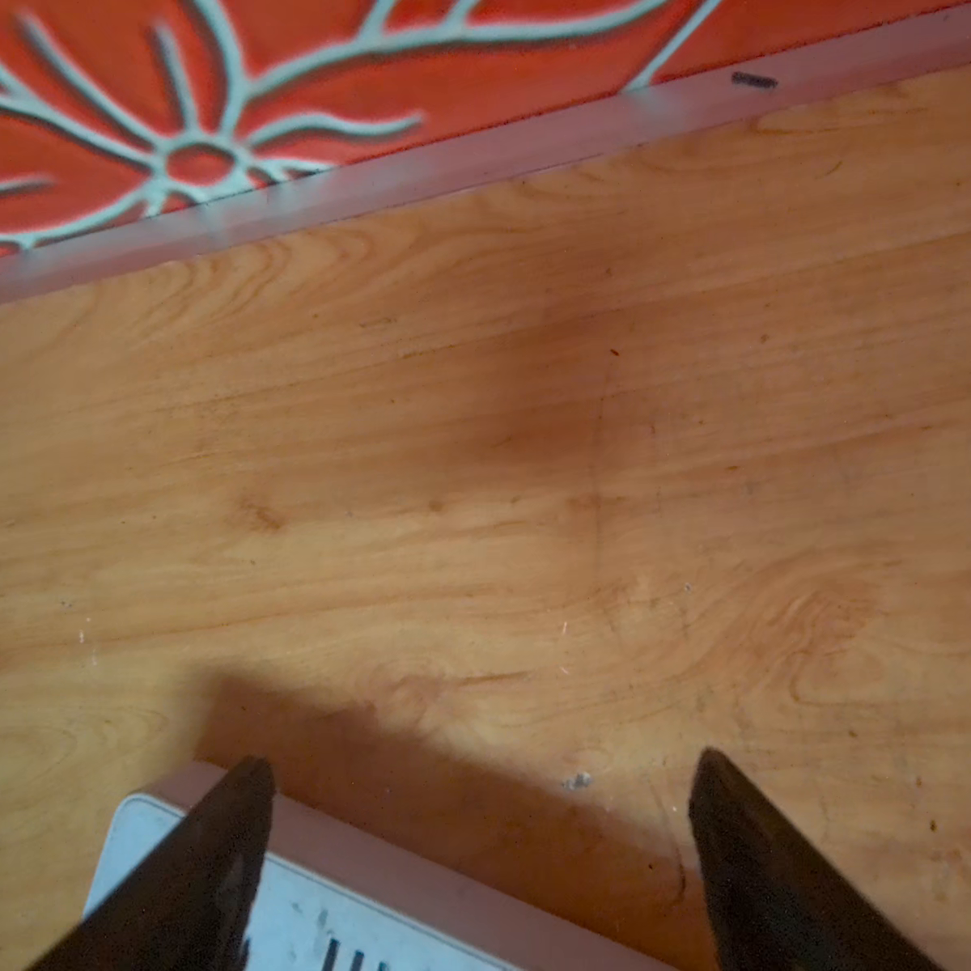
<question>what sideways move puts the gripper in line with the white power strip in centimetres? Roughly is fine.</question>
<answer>3cm left, approximately.</answer>
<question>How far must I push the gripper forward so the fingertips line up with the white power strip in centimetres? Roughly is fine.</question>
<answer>Estimated 1cm.</answer>
